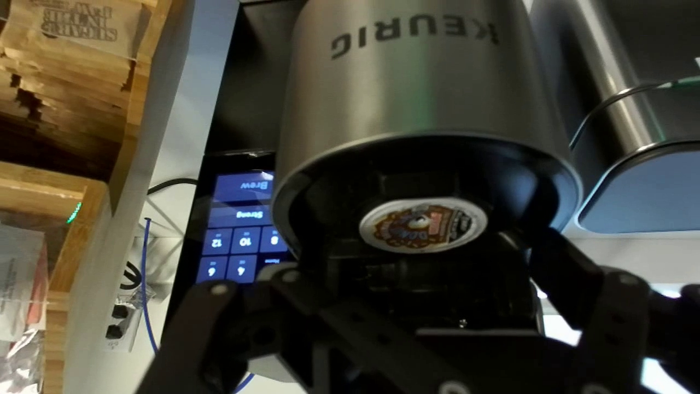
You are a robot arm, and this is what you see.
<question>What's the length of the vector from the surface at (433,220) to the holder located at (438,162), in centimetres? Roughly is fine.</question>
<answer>4</answer>
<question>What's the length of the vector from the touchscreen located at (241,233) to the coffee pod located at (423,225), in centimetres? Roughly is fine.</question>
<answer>12</answer>
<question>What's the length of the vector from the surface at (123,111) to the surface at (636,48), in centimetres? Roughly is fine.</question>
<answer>36</answer>
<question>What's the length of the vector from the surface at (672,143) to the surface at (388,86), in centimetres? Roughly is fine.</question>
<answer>22</answer>
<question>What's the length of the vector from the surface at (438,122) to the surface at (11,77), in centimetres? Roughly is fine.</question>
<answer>28</answer>
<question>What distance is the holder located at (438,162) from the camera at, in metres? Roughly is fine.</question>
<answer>0.13</answer>
